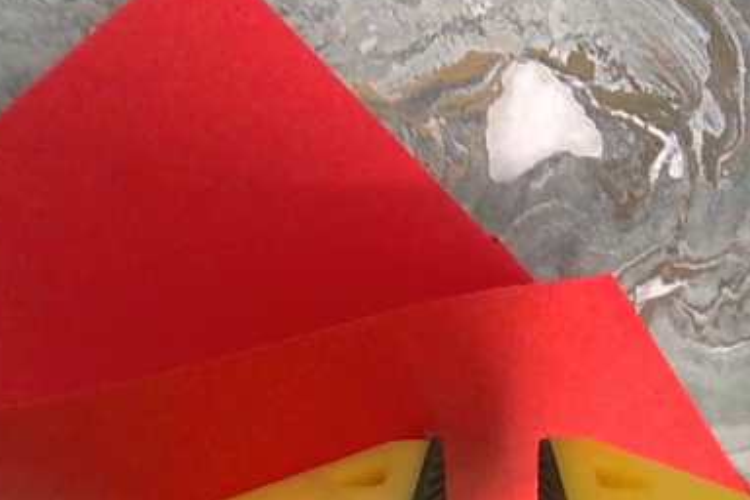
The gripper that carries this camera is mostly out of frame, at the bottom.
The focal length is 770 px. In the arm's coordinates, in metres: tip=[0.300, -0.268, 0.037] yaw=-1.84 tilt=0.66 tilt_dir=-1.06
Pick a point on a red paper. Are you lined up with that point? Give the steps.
Red paper: at (129, 317)
Where the gripper would land, going straight down: (431, 441)
Error right in the image ≈ -0.039 m
Error up in the image ≈ 0.020 m
Image right, in the arm's axes = (cos(yaw), sin(yaw)) = (cos(-1.84), sin(-1.84)) = (-0.266, -0.964)
Image up, in the arm's axes = (-sin(yaw), cos(yaw)) = (0.964, -0.266)
Move = error right × image right + error up × image up = -0.039 × (-0.266, -0.964) + 0.020 × (0.964, -0.266) = (0.030, 0.032) m
Goal = tip + move = (0.300, -0.268) + (0.030, 0.032) = (0.330, -0.236) m
Distance to move = √(0.030² + 0.032²) = 0.044 m
Lined up (within 0.02 m)? 0.044 ≥ 0.02, so no
